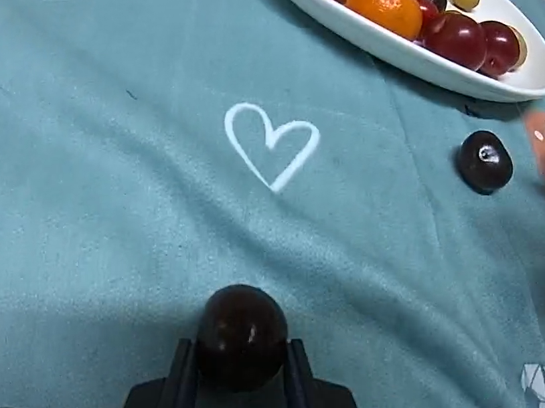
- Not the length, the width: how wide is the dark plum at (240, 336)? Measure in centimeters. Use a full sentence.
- The real-world width of the dark plum at (240, 336) is close to 2.6 centimeters.
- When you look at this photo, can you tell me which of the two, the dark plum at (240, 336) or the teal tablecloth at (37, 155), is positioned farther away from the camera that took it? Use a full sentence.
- Measured from the camera, the farther of the dark plum at (240, 336) and the teal tablecloth at (37, 155) is the teal tablecloth.
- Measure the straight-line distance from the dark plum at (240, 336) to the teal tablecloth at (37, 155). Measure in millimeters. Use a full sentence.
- The direct distance between the dark plum at (240, 336) and the teal tablecloth at (37, 155) works out to 108 millimeters.
